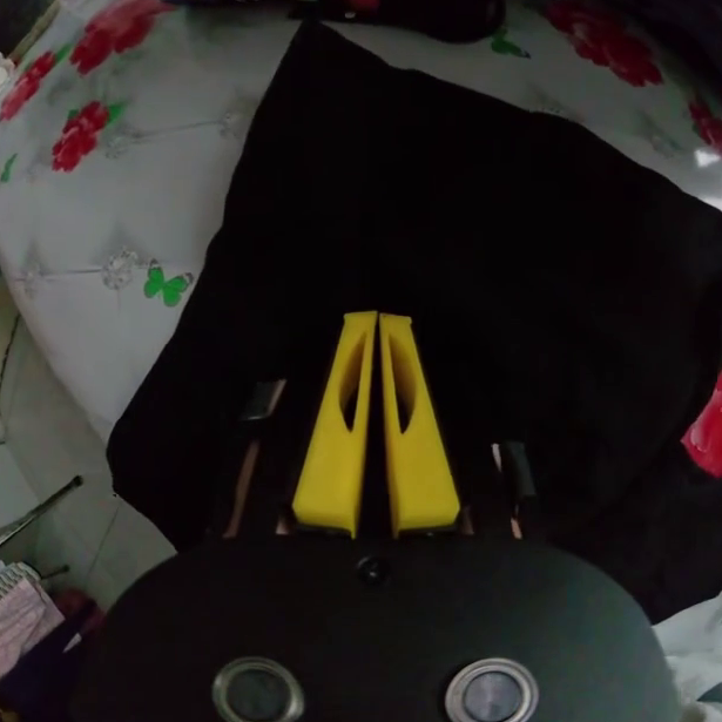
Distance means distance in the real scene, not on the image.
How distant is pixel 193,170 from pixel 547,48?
34.2 centimetres
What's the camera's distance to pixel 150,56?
20.8 centimetres
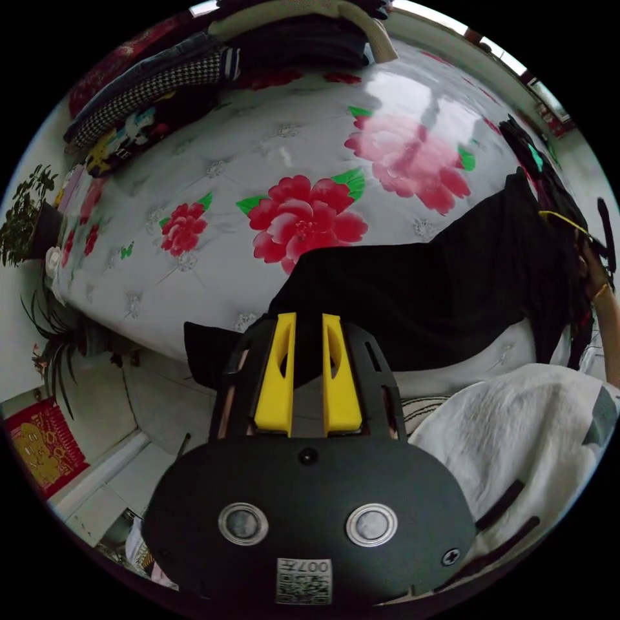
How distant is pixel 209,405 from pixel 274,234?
143.8 centimetres
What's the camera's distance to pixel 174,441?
117.9 centimetres
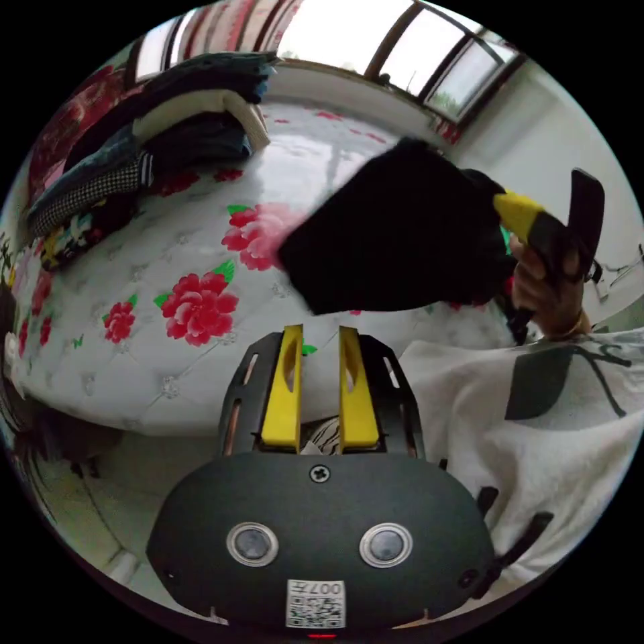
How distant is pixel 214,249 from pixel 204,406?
29.4 centimetres
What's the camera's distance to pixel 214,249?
32.7 centimetres
